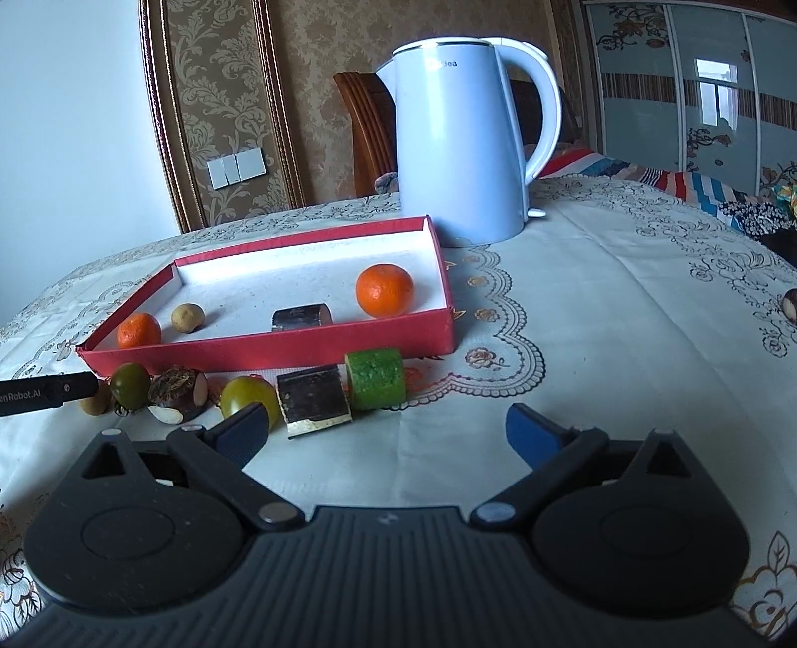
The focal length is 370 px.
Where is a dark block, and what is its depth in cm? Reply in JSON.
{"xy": [314, 406], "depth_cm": 17.5}
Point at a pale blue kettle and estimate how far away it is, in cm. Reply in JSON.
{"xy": [459, 145], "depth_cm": 35.1}
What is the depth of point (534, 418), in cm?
10.8
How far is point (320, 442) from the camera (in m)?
0.18
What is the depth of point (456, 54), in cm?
30.2
